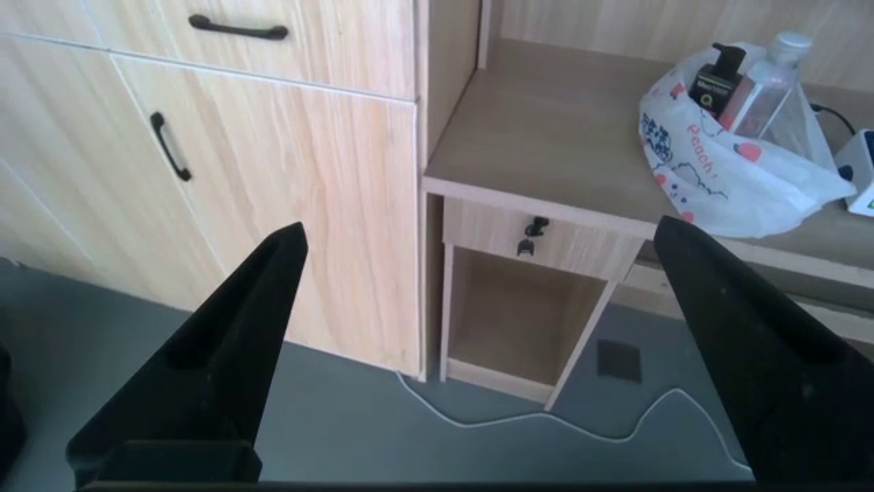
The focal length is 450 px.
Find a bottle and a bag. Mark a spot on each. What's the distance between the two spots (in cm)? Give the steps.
Bottle: pixel (769, 81), depth ≈ 50.9 cm
Bag: pixel (744, 185), depth ≈ 50.8 cm
Gap in the image plane ≈ 12.1 cm
Depth gap = 50.9 - 50.8 = 0.1 cm
Total distance = √(gap in the image plane² + depth gap²) = √(12.1² + 0.1²) = 12.1 cm
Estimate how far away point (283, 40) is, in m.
0.509
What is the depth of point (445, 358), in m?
1.011
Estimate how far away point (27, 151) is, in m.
0.805
